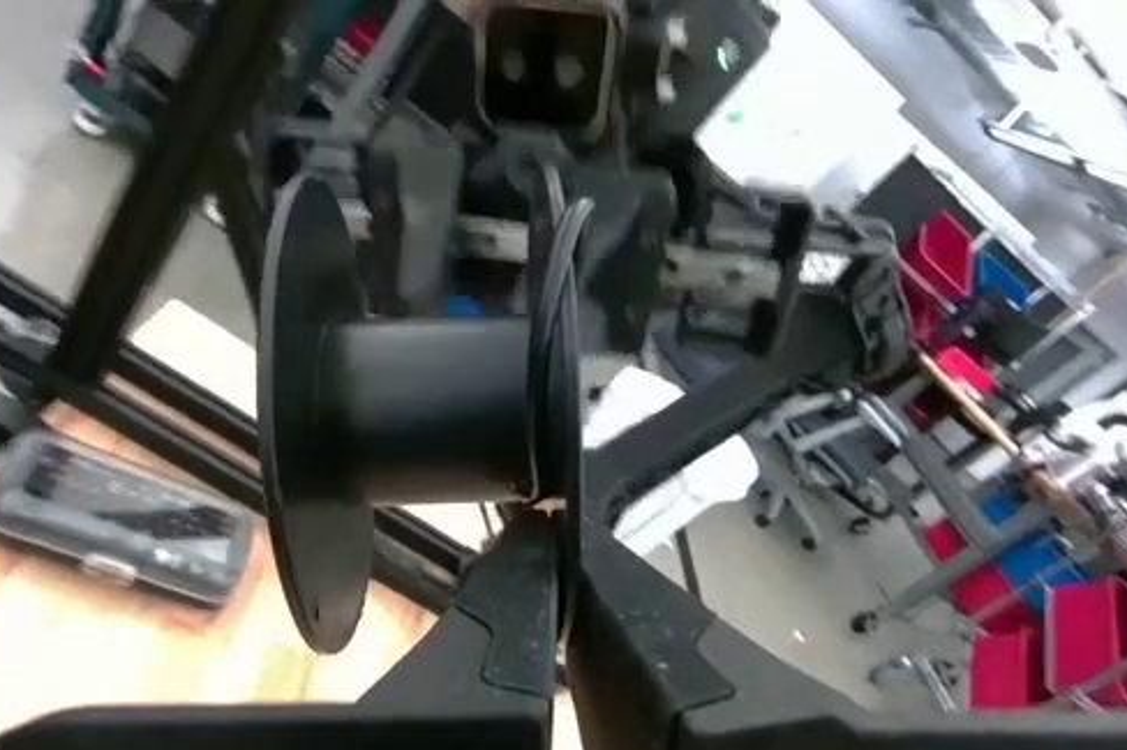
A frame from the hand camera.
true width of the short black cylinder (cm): 3.2
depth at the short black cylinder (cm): 11.0
